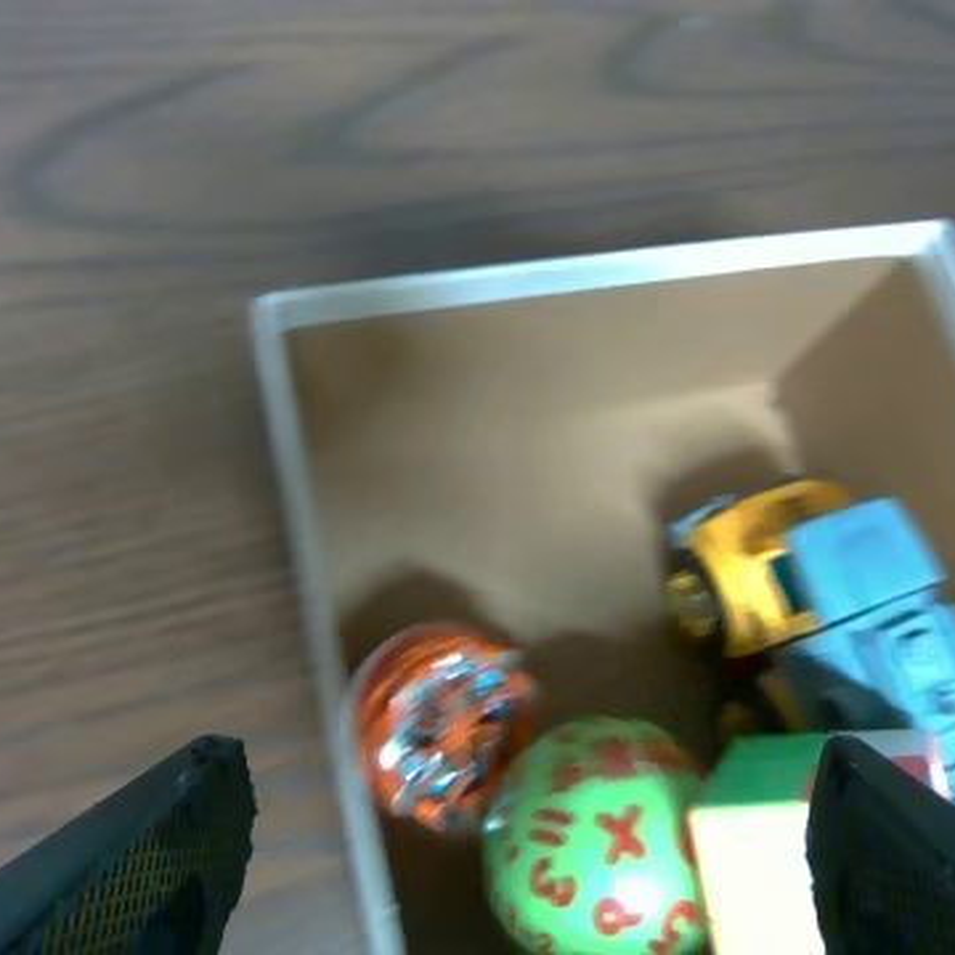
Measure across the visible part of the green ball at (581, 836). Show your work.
Actual size ≈ 4.8 cm
Opposite edges: (484, 836), (685, 836)
Apparent size = 685 − 484 = 201 px
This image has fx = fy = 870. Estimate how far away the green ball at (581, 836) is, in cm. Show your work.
Distance from the camera = focal length × actual size ÷ apparent size = 870 × 4.8 ÷ 201 = 20.8 cm
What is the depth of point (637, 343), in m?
0.26
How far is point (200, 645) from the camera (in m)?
0.26
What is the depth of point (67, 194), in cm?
30.1
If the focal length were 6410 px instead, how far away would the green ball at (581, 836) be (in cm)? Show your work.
Distance from the camera = focal length × actual size ÷ apparent size = 6410 × 4.8 ÷ 201 = 153.1 cm
